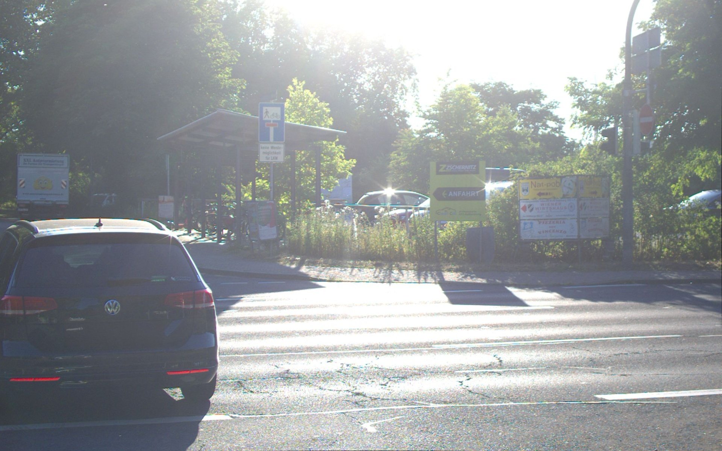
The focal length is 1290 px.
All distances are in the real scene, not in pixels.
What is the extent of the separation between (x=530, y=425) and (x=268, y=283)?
628 inches

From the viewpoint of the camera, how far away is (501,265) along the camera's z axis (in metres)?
26.7

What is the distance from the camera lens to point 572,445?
340 inches

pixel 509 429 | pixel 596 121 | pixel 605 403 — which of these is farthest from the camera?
pixel 596 121

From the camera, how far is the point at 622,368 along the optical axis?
12719 millimetres

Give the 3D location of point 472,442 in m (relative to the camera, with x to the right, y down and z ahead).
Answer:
(0.77, 1.50, 8.77)

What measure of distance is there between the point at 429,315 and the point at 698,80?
36.4ft

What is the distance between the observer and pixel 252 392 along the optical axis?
36.8 ft

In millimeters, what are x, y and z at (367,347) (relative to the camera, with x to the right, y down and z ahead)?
(104, 1418, 14485)

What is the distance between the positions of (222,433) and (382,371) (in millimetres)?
3510

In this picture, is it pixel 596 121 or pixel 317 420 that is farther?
pixel 596 121

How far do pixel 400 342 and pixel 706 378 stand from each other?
428 cm

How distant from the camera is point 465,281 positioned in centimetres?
2436

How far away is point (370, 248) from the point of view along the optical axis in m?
29.0

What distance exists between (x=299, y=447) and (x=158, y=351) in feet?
3.93

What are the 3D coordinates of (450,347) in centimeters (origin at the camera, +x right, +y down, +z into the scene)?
(102, 140, 1439)

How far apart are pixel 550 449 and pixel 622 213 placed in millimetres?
19630

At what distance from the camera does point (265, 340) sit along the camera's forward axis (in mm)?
15388

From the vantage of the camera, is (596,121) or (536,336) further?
(596,121)

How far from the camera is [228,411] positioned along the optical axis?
973cm

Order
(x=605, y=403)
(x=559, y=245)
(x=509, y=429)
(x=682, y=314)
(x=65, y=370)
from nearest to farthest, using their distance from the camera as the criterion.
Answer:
(x=65, y=370)
(x=509, y=429)
(x=605, y=403)
(x=682, y=314)
(x=559, y=245)

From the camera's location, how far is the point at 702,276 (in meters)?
24.9

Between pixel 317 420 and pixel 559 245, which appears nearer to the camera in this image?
pixel 317 420
